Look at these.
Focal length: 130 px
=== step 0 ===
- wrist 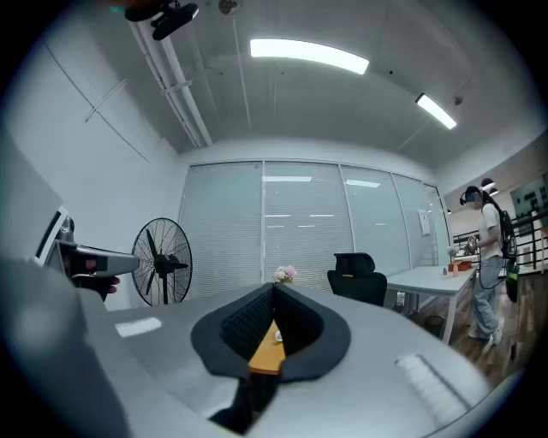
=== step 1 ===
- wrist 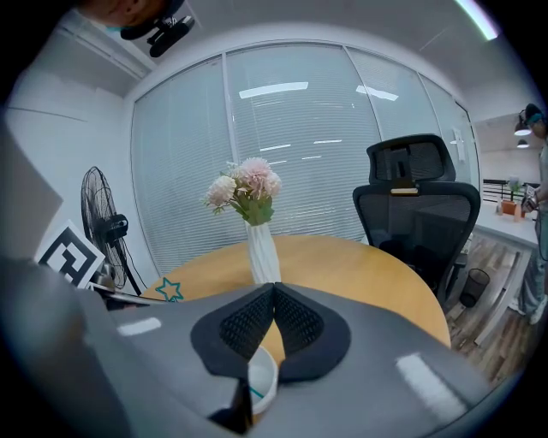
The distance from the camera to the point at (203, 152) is 0.83 m.
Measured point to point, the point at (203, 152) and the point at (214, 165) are 0.14 m apart.
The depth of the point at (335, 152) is 0.79 m.
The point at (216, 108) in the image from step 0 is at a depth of 1.75 m.
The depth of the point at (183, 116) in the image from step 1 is 0.77 m.
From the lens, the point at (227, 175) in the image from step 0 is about 1.68 m away.
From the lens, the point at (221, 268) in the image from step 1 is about 0.54 m away.
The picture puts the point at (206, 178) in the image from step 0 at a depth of 1.66 m.
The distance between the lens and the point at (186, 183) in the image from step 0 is 1.63 m.
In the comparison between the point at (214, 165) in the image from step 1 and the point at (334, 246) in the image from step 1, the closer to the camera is the point at (334, 246) in the image from step 1.
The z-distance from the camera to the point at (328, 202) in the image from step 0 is 1.61 m.
